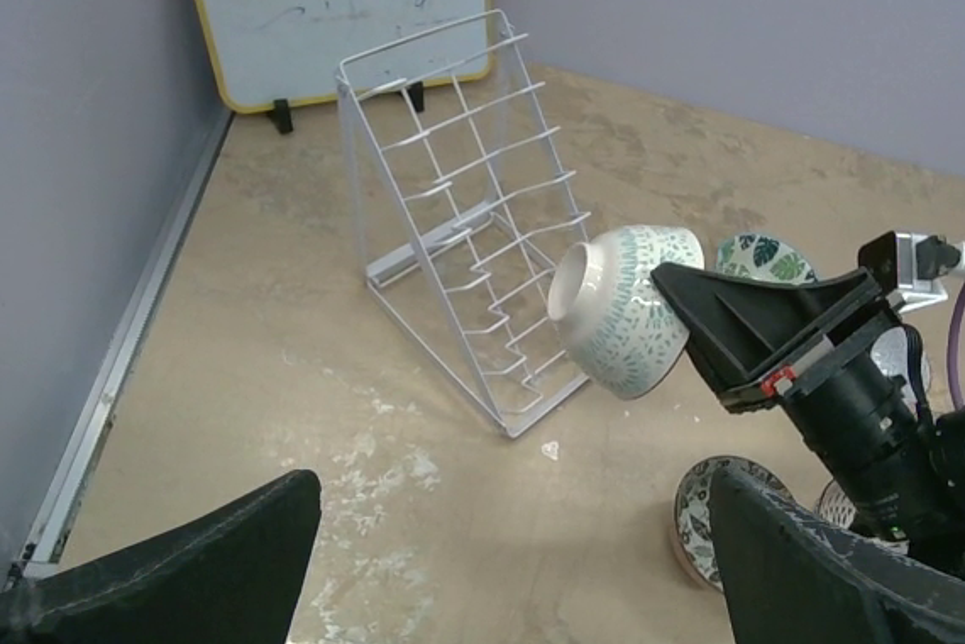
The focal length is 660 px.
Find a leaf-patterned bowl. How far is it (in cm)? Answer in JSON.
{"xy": [766, 258], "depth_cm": 71.1}
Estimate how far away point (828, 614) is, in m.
0.086
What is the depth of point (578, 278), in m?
0.387
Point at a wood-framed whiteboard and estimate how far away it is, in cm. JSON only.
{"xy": [283, 17], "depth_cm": 61.1}
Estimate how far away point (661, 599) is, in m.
0.532
